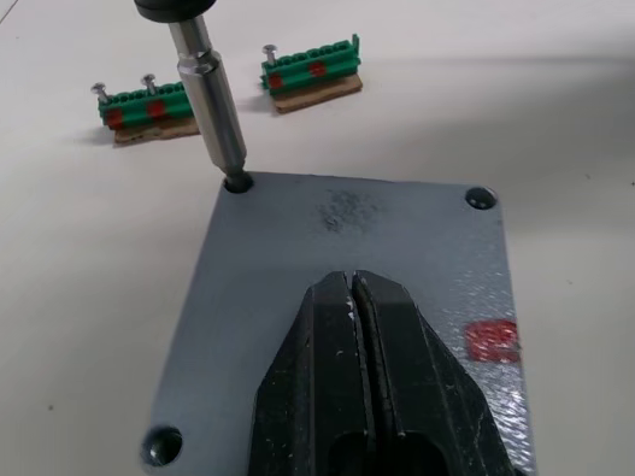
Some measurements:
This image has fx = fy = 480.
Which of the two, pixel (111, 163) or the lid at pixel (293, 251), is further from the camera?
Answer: pixel (111, 163)
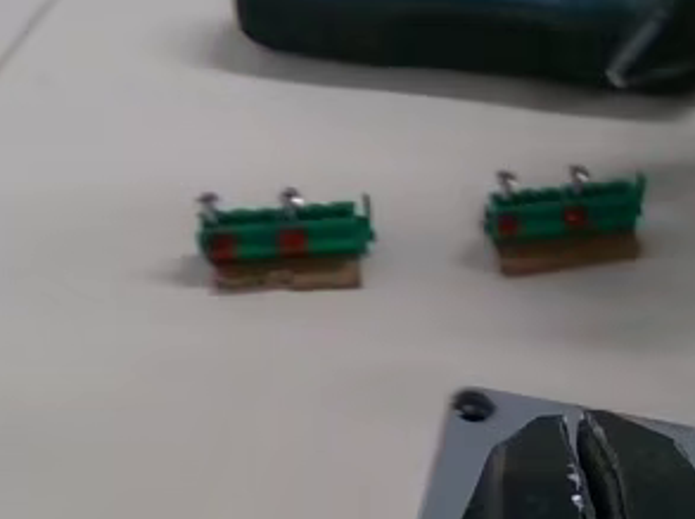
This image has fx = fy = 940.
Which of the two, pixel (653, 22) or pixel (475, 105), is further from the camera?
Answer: pixel (475, 105)
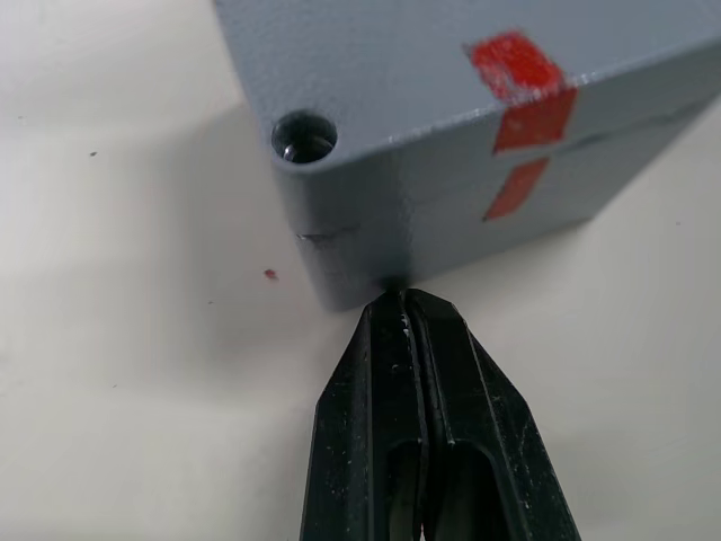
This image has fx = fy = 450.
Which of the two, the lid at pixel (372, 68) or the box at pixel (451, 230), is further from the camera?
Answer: box
